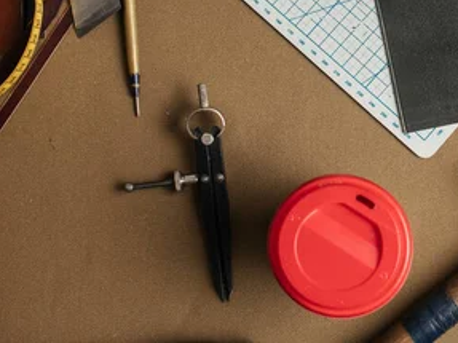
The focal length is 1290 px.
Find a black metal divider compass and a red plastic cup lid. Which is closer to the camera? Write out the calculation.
Black metal divider compass: at (209, 189), depth ≈ 79.8 cm
Red plastic cup lid: at (340, 246), depth ≈ 72.5 cm
Comparison: 72.5 < 79.8
Answer: red plastic cup lid
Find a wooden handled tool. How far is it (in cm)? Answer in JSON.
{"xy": [130, 18], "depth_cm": 81.1}
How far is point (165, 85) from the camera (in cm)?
81.7
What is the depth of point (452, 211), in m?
0.811
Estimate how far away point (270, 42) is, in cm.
82.1
